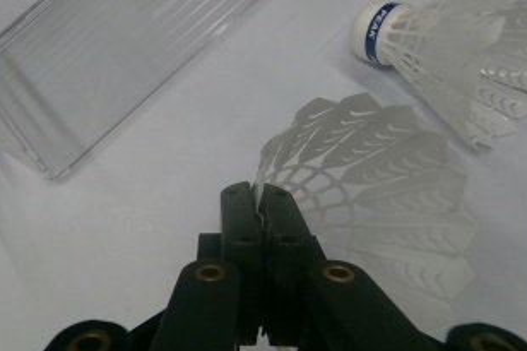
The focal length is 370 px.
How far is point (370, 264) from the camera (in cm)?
13.6
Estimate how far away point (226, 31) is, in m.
0.218
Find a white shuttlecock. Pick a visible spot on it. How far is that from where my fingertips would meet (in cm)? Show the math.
Where the fingertips would meet: pixel (252, 234), depth: about 11.2 cm
White shuttlecock: pixel (361, 166), depth: about 14.1 cm
Ahead = object depth - fingertip depth = 14.1 - 11.2 = 2.9 cm
Right of the fingertips: about 4.4 cm
Down from the fingertips: about -2.3 cm
Distance = sqrt(ahead^2 + right^2 + down^2) = sqrt(2.9^2 + 4.4^2 + (-2.3)^2) = 5.7 cm
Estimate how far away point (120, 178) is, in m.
0.196
